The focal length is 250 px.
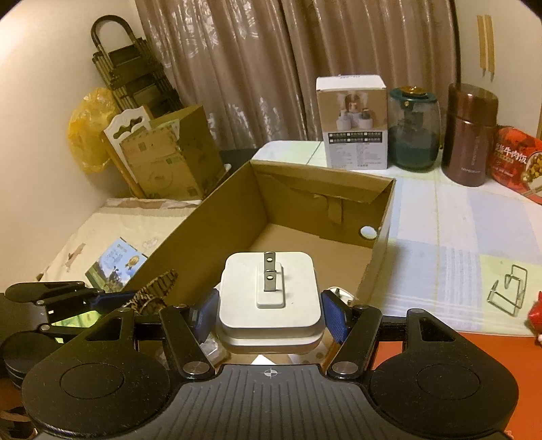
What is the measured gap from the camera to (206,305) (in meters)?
0.113

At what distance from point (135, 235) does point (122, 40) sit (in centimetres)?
145.5

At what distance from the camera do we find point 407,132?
1.353 feet

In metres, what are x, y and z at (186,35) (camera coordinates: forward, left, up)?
(1.195, 0.538, 1.279)

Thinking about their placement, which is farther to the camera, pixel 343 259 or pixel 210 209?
pixel 343 259

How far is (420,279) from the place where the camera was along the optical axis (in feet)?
0.992

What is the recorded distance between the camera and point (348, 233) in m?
0.359

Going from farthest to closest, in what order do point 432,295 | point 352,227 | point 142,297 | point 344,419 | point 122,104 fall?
point 122,104 > point 352,227 > point 432,295 > point 142,297 > point 344,419

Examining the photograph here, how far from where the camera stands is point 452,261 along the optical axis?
303 millimetres

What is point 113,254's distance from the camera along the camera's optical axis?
29.77 inches

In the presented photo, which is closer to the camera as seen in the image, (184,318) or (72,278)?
(184,318)

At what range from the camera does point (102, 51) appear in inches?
40.84

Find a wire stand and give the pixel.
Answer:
[508,294]

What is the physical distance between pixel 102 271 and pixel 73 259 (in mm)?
591

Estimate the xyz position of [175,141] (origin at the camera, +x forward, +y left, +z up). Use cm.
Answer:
(97.3, 39.8, 39.2)

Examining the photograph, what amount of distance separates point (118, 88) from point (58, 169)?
0.626m

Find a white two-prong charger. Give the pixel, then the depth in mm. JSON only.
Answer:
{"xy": [269, 294], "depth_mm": 123}

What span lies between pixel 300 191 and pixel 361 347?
0.989ft

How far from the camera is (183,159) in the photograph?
1.029 m
